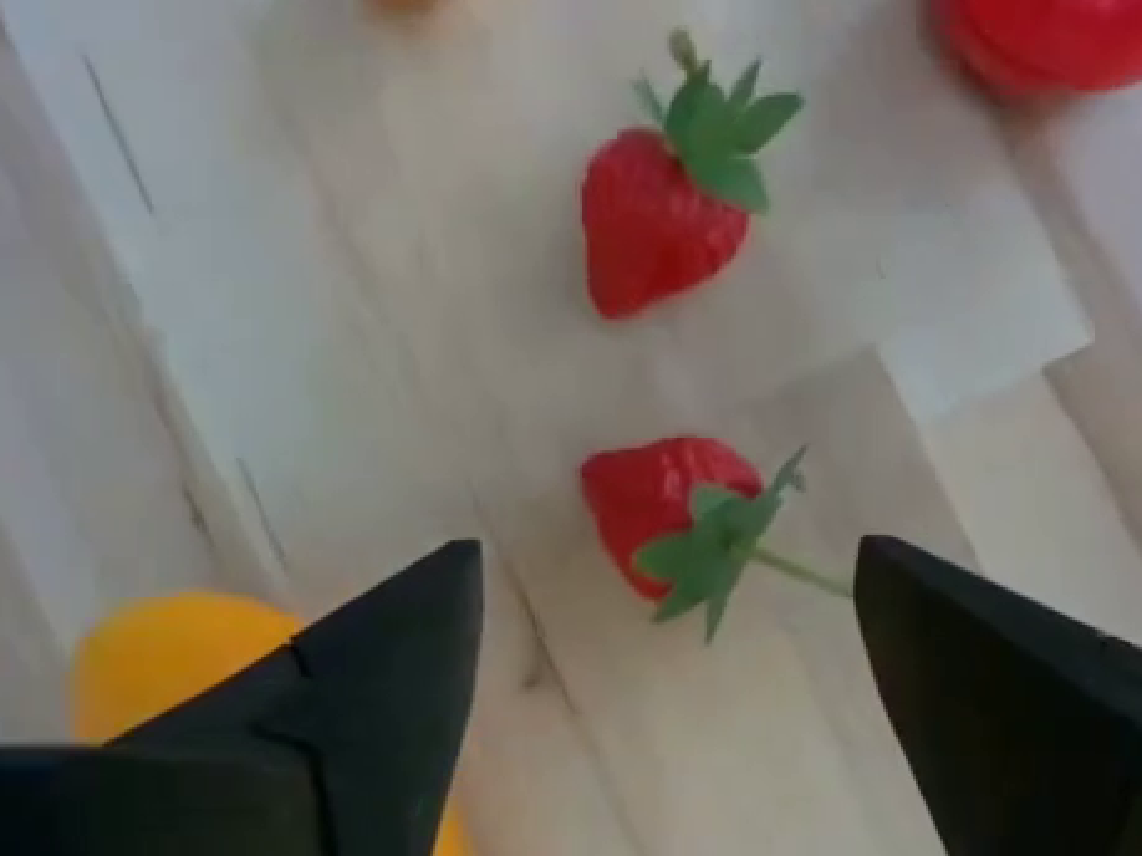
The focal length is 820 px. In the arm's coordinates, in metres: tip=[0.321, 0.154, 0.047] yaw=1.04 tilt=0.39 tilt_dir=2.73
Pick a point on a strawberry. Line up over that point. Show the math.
Strawberry: pixel (680, 526)
Where the gripper would land: (682, 555)
Gap right in the image ≈ -0.001 m
Gap up in the image ≈ 0.005 m
Image right, in the arm's axes = (cos(yaw), sin(yaw)) = (cos(1.04), sin(1.04)) = (0.506, 0.862)
Image up, in the arm's axes = (-sin(yaw), cos(yaw)) = (-0.862, 0.506)
Move = gap right * image right + gap up * image up = -0.001 * (0.506, 0.862) + 0.005 * (-0.862, 0.506) = (-0.005, 0.002) m
New position = tip + move = (0.321, 0.154) + (-0.005, 0.002) = (0.316, 0.156) m
Distance to move = sqrt((-0.005)^2 + 0.002^2) = 0.005 m
Lined up already (within 0.02 m)? 0.005 < 0.02, so yes
